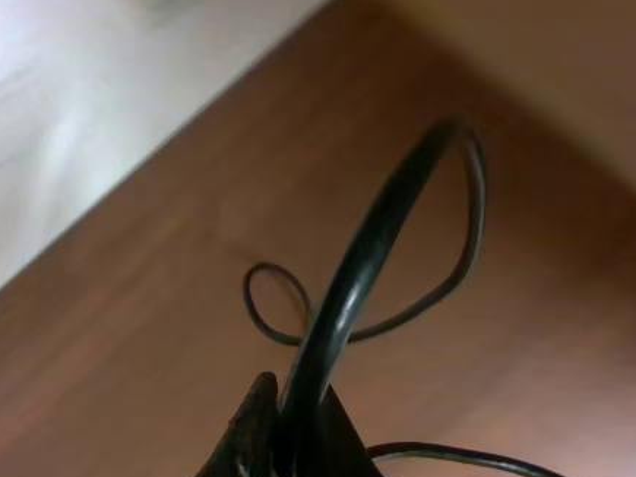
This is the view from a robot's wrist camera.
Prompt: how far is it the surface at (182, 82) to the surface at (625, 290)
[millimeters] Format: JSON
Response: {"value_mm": 467}

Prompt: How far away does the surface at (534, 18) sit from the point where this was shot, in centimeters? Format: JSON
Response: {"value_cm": 42.0}

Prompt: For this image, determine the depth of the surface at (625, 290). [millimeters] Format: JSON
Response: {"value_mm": 429}

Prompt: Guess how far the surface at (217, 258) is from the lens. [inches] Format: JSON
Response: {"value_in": 19.5}

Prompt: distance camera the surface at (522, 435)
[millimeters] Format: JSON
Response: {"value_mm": 411}

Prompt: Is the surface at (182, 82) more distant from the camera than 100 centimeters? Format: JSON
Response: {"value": false}

